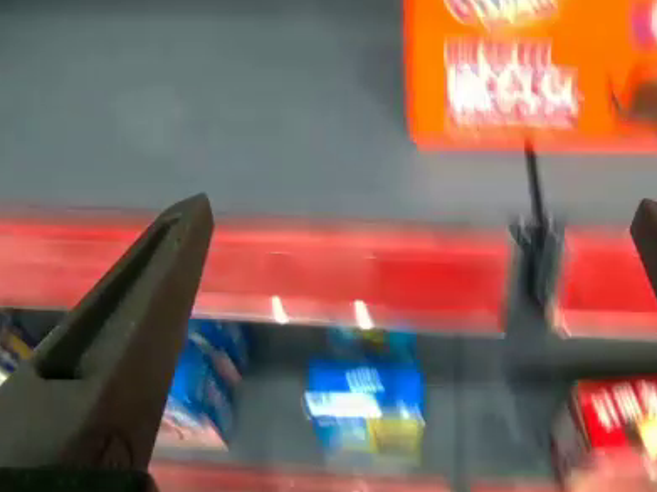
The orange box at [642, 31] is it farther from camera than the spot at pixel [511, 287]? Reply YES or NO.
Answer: NO
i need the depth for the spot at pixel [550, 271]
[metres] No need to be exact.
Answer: 0.21m
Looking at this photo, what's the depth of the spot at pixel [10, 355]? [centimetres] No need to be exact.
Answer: 53cm
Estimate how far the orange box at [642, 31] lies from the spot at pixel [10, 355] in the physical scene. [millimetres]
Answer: 551mm
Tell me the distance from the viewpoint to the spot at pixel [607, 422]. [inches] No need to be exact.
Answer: 18in
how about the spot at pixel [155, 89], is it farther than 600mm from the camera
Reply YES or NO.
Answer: NO
